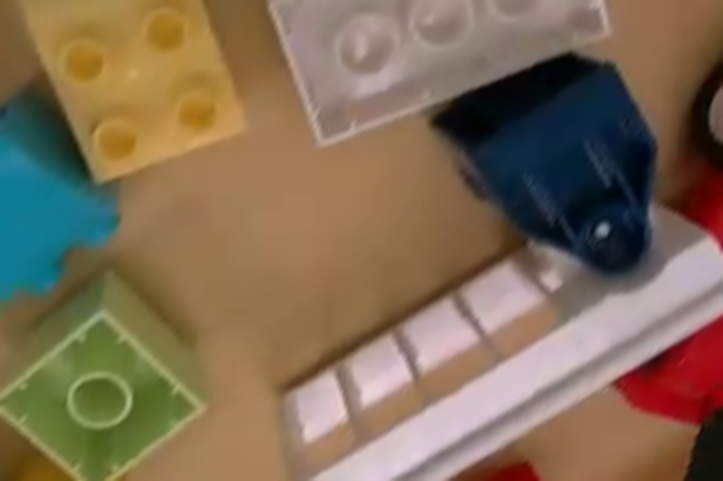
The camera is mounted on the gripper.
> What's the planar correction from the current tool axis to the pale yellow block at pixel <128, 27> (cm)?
Roughly 2.7 centimeters left and 1.9 centimeters up.
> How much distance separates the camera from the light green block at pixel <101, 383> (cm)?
Around 18.9 centimeters.
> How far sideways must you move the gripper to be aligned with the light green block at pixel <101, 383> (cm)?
Best guess: 3.6 centimeters left.
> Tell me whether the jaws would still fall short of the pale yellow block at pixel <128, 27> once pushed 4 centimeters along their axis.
Yep
